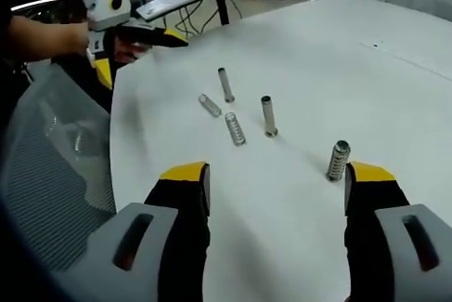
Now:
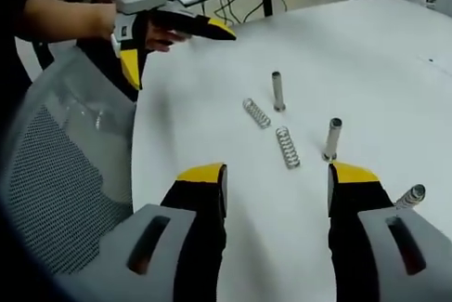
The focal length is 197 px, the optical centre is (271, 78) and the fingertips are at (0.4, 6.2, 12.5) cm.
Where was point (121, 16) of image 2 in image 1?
[93, 33]
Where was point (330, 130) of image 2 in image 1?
[263, 106]
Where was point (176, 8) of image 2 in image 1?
[137, 23]
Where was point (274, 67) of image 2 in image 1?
[222, 65]
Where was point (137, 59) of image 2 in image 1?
[109, 66]
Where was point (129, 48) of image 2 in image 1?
[102, 58]
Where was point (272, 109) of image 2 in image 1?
[223, 101]
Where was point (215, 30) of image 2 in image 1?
[170, 39]
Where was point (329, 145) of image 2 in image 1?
[267, 121]
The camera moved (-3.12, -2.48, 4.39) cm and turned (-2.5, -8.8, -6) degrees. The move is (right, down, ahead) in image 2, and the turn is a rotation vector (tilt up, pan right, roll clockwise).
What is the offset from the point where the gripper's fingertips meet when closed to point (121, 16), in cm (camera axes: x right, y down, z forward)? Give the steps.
Match in image 1: (93, 33)
Lens distortion: too large to triangulate
Depth by eye ≈ 17.9 cm
Right of the camera ≈ -18.3 cm
Down from the camera ≈ -7.6 cm
From the fingertips = (right, down, depth) - fingertips = (-18.3, -7.6, 17.9) - (0.4, 6.2, 12.5) = (-18.7, -13.8, 5.4) cm
Would the fingertips close on that exact spot? no
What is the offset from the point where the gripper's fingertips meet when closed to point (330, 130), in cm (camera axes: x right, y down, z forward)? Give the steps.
Match in image 1: (263, 106)
Lens distortion: too large to triangulate
Depth by eye ≈ 17.2 cm
Right of the camera ≈ 5.5 cm
Down from the camera ≈ 4.8 cm
From the fingertips = (right, down, depth) - fingertips = (5.5, 4.8, 17.2) - (0.4, 6.2, 12.5) = (5.1, -1.4, 4.7) cm
Would the fingertips close on that exact spot? no
